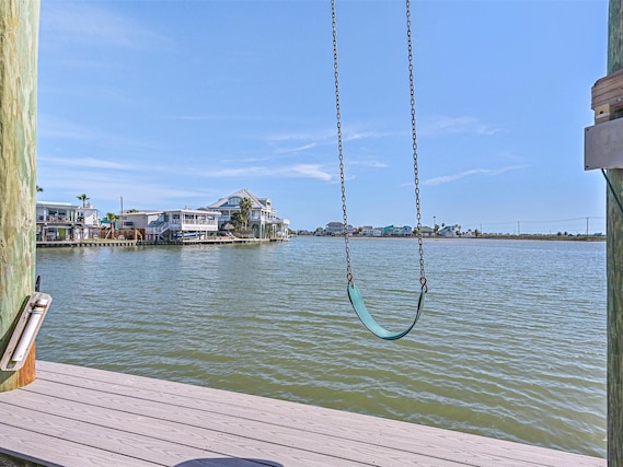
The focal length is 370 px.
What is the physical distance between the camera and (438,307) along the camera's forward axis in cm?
919

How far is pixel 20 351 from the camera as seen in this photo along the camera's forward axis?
2352 mm

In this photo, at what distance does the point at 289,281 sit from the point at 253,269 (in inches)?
217

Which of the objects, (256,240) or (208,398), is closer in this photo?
(208,398)

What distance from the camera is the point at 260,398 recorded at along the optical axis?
2.37 m

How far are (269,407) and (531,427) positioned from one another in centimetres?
303

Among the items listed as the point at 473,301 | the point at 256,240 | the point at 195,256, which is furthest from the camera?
the point at 256,240

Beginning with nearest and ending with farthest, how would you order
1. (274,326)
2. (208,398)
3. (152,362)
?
1. (208,398)
2. (152,362)
3. (274,326)

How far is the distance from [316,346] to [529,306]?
6664 mm

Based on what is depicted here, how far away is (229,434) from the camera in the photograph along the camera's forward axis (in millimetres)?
1924

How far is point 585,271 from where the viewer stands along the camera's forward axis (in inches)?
765

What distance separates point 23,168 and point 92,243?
1637 inches

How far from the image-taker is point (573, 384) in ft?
15.3

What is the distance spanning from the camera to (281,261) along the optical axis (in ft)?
81.1

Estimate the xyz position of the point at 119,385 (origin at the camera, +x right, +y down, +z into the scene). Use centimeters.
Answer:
(-128, 102, 251)

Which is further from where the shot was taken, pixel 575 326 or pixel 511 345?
pixel 575 326

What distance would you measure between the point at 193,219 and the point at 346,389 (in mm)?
45763

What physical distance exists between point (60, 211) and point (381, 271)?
122 ft

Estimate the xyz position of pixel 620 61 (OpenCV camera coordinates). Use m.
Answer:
(0.92, -0.51, 1.07)

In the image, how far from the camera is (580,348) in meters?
6.14

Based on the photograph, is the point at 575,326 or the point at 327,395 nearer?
the point at 327,395

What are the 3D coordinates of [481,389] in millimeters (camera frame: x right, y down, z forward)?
(2075, 1913, 4444)

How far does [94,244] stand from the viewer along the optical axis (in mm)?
38791
